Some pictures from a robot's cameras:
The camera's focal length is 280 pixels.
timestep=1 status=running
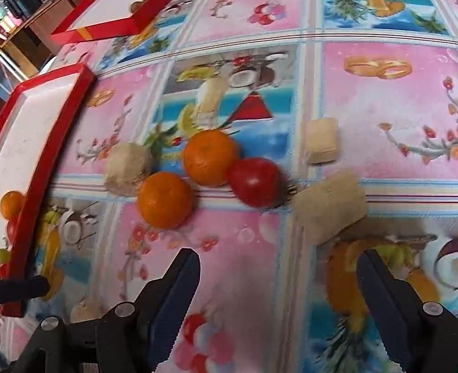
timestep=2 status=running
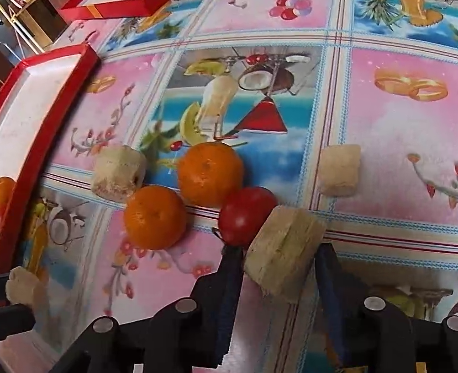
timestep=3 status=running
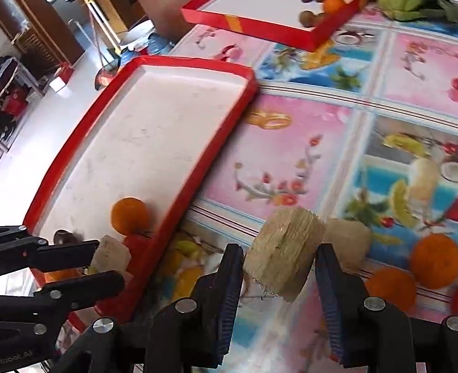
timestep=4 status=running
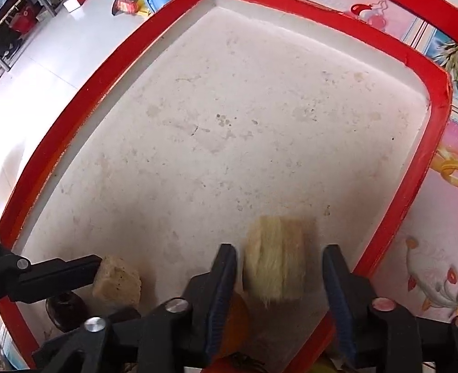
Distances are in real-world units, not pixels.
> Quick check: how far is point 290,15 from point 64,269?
~211 mm
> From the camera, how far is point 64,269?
~123 mm
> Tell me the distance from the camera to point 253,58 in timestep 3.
~324 mm
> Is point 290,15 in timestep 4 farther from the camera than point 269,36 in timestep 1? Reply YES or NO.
NO
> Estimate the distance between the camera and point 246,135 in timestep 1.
~196 mm
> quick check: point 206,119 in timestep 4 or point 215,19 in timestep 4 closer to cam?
point 206,119 in timestep 4
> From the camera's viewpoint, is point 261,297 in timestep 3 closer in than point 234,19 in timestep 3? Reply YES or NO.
YES
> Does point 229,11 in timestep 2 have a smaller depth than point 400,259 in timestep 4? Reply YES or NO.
NO
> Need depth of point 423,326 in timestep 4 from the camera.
~63 mm
